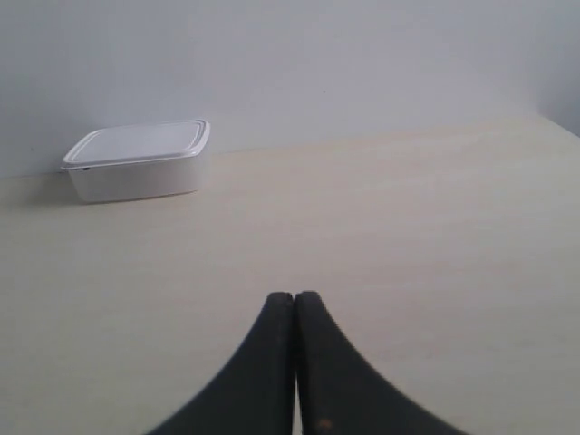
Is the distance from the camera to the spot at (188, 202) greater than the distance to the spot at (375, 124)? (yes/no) no
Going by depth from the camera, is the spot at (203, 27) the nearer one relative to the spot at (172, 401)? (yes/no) no
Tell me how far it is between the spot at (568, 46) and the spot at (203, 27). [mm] 539
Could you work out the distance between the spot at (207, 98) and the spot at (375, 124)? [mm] 272
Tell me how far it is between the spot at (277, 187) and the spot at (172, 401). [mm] 334
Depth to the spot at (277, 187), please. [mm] 610
